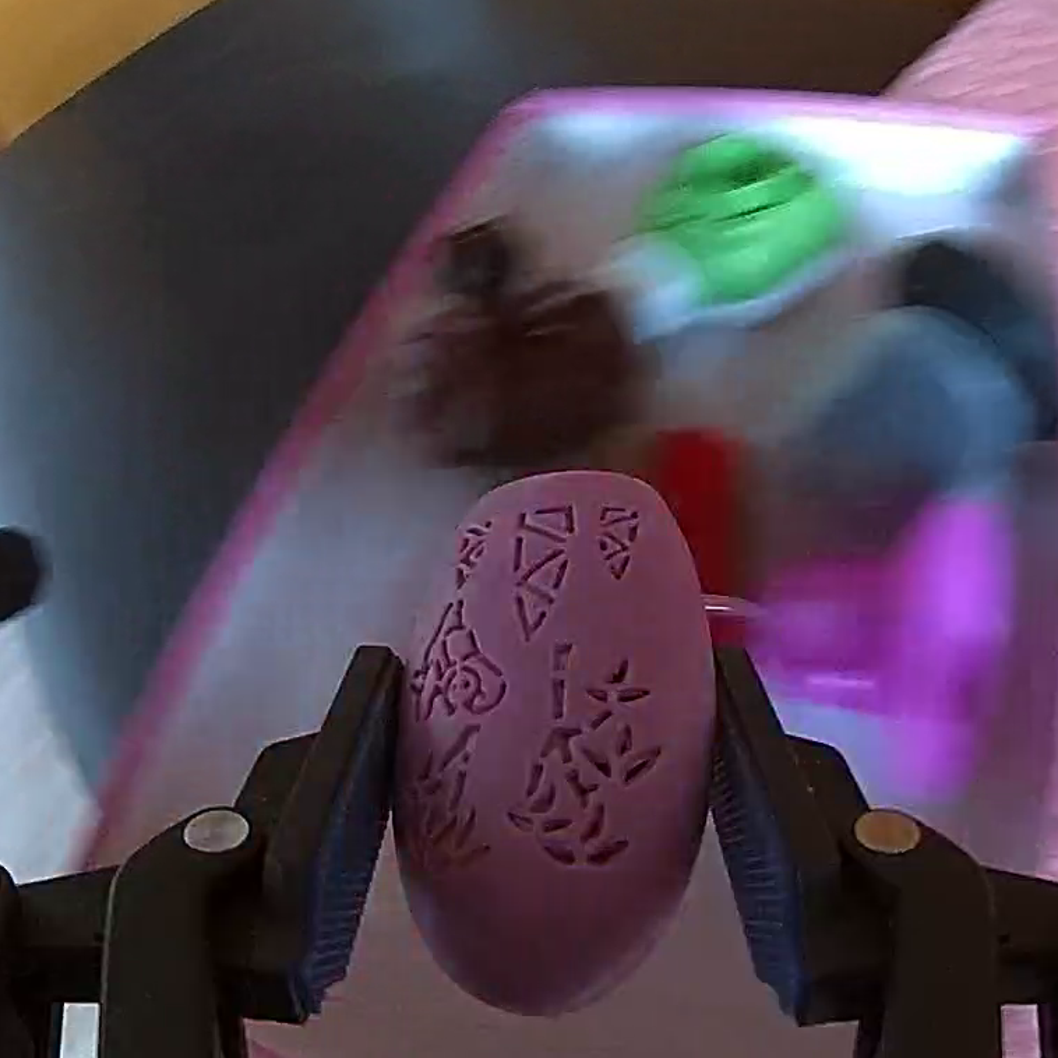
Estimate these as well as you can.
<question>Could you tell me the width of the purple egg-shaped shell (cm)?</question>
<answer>Around 3.8 cm, I'd say.</answer>
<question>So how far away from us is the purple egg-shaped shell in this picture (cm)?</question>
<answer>About 9.4 cm from the camera.</answer>
